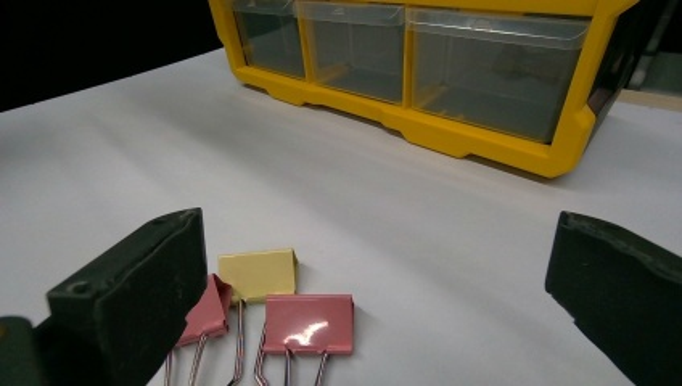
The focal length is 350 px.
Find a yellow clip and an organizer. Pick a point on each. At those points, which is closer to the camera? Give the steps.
Yellow clip: at (259, 272), depth ≈ 18.8 cm
Organizer: at (481, 76), depth ≈ 24.9 cm
Compare the depths: 18.8 < 24.9
Answer: yellow clip
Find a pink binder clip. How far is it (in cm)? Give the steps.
Pixel: (309, 319)
Opposite edges: (262, 340), (353, 340)
Apparent span = 353 - 262 = 91 px
True span ≈ 4.2 cm
Depth = focal length · true span / apparent span = 350 · 4.2 / 91 = 16.2 cm
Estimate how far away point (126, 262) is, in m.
0.06
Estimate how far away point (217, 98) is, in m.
0.43
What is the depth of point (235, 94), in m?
0.43
